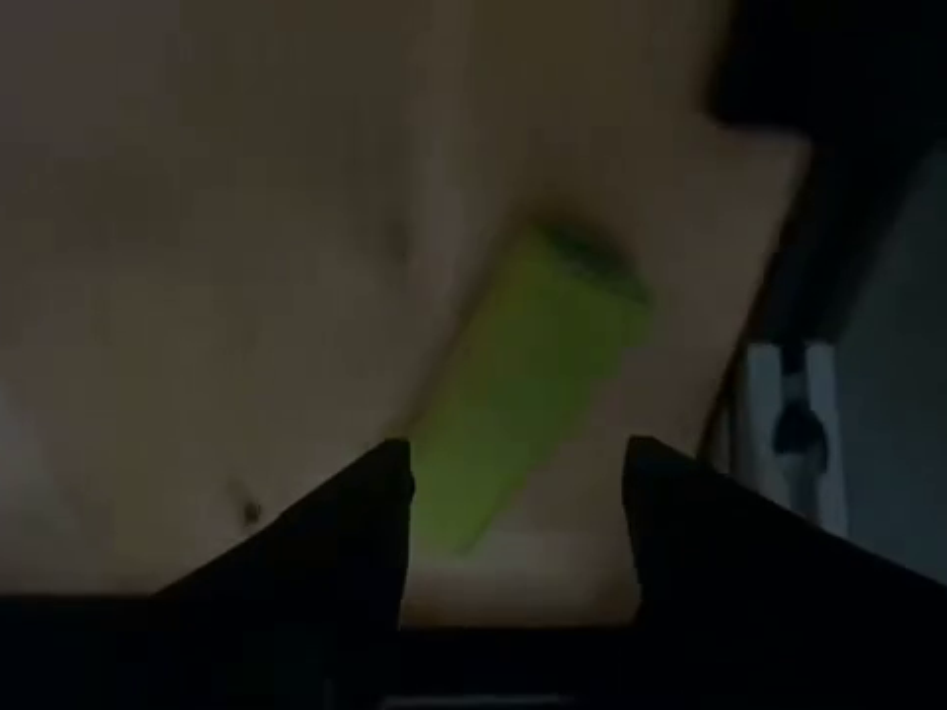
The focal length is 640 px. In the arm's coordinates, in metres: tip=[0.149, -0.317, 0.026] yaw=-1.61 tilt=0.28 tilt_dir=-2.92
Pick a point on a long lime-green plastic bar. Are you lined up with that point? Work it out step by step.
Long lime-green plastic bar: at (527, 381)
Where the gripper would land: (511, 391)
Gap right in the picture ≈ 0.003 m
Gap up in the picture ≈ 0.002 m
Picture right, in the arm's axes = (cos(yaw), sin(yaw)) = (cos(-1.61), sin(-1.61)) = (-0.039, -0.999)
Picture up, in the arm's axes = (-sin(yaw), cos(yaw)) = (0.999, -0.039)
Move = gap right * picture right + gap up * picture up = 0.003 * (-0.039, -0.999) + 0.002 * (0.999, -0.039) = (0.002, -0.003) m
New position = tip + move = (0.149, -0.317) + (0.002, -0.003) = (0.151, -0.320) m
Distance to move = sqrt(0.002^2 + (-0.003)^2) = 0.004 m
Lined up (within 0.02 m)? 0.004 < 0.02, so yes
